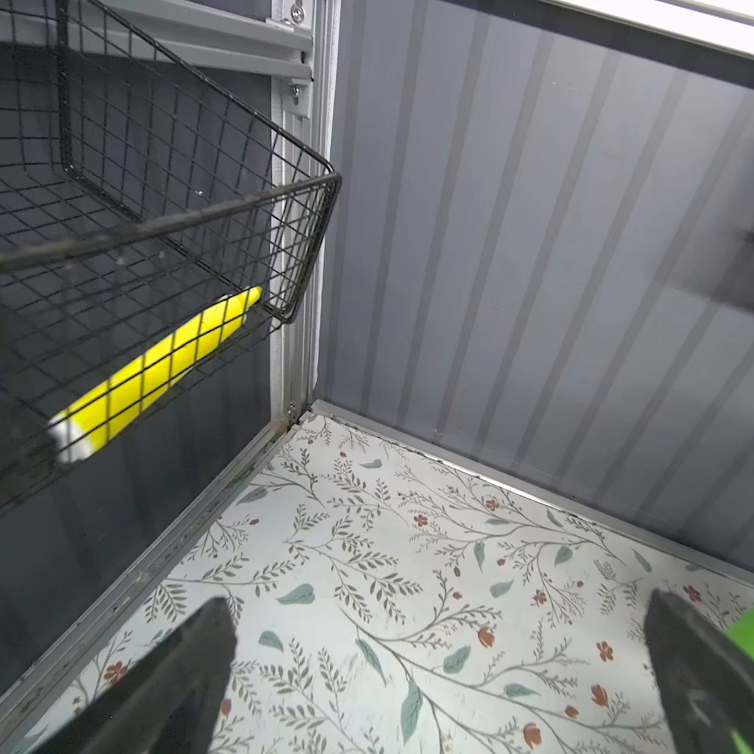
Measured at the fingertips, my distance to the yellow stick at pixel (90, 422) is 12.6 cm.
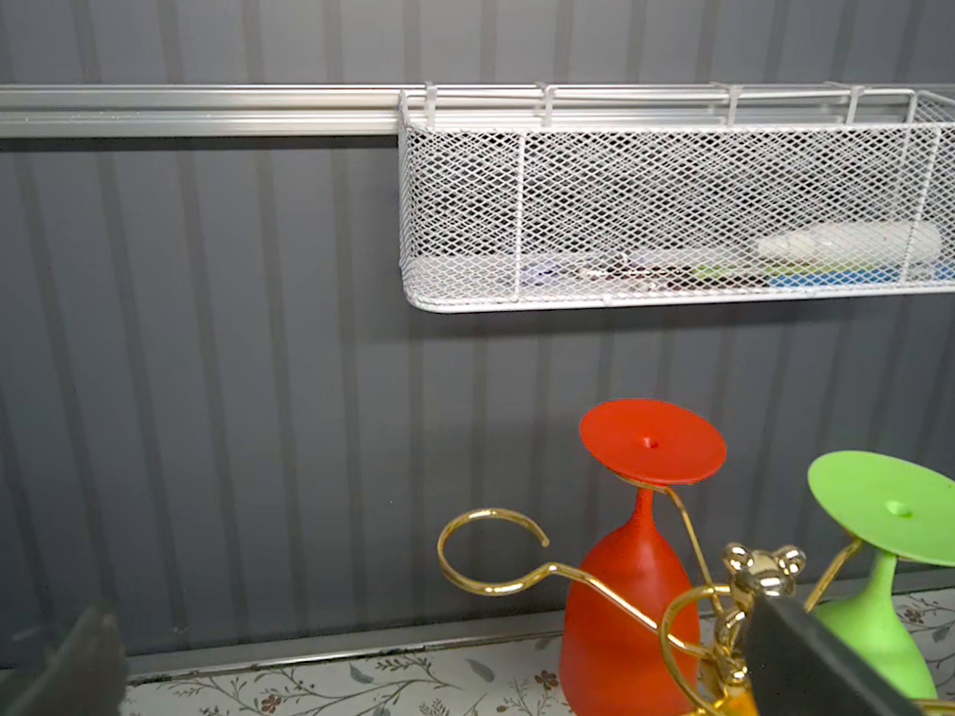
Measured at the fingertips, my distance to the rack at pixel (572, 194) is 31.3 cm.
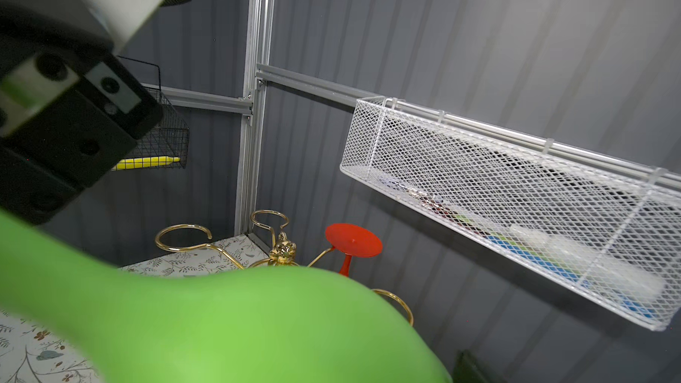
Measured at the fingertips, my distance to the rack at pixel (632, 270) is 31.5 cm.
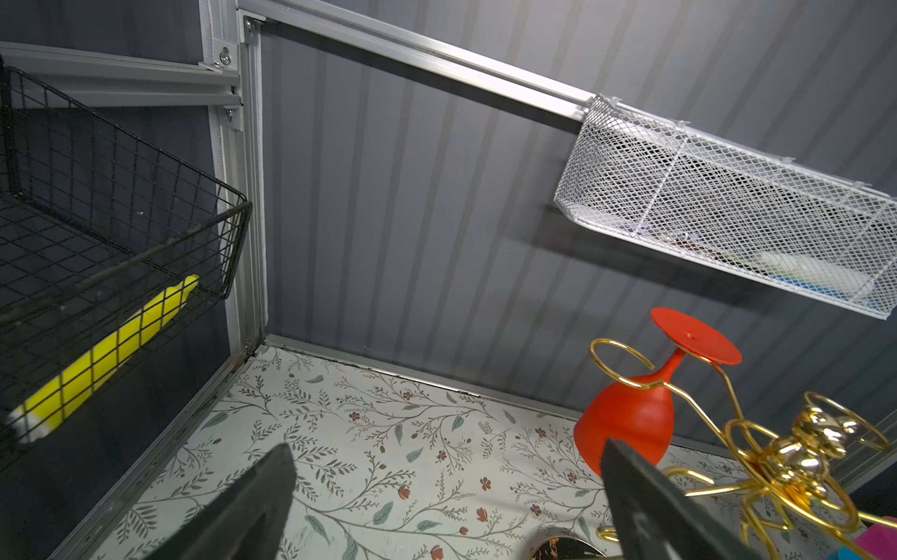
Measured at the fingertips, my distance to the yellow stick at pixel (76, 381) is 19.1 cm.
